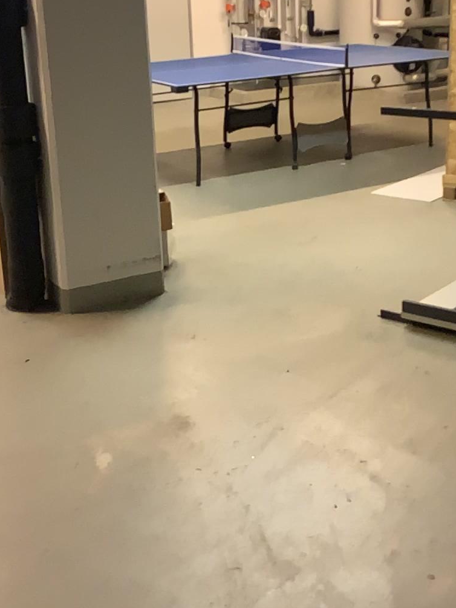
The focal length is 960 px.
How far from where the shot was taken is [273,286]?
4.56 metres

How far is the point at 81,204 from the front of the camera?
4.31 metres

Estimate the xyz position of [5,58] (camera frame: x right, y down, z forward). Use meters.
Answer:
(-0.96, -1.05, 4.10)

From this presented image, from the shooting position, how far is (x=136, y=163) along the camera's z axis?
4385mm

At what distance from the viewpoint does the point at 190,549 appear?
2.67 meters

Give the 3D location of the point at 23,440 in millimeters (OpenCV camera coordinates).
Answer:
(-678, 448, 3280)

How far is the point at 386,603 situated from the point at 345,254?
107 inches

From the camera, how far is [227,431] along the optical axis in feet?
10.8

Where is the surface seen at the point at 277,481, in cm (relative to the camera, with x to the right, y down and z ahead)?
(15, 53, 297)

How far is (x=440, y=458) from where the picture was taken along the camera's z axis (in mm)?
3048

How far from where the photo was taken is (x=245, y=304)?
14.3ft

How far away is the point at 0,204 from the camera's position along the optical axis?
14.3ft

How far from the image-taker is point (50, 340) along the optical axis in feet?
13.4
